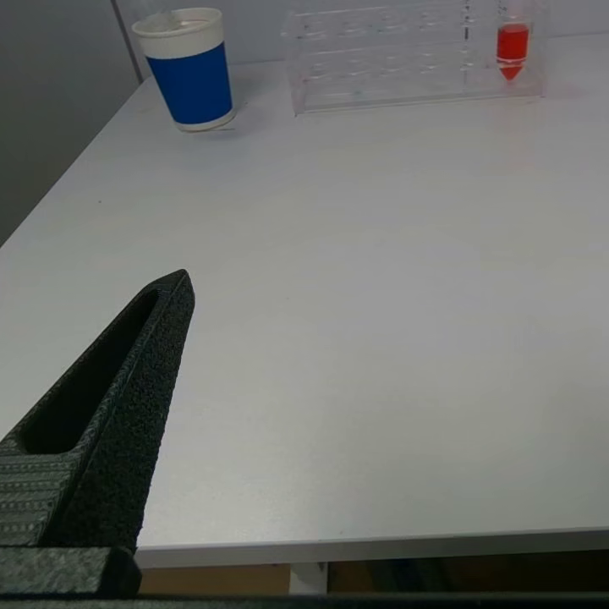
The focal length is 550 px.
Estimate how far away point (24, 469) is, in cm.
7.1
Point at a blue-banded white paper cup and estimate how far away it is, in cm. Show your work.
Pixel: (186, 49)
Edges: (157, 80), (225, 59)
Span in the image = √((225 − 157)² + (80 − 59)²) = 71 px
Real span ≈ 6.5 cm
Depth = focal length × real span ÷ span in the image = 550 × 6.5 ÷ 71 = 50.4 cm
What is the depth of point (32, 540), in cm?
6.2
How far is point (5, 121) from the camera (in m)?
0.79
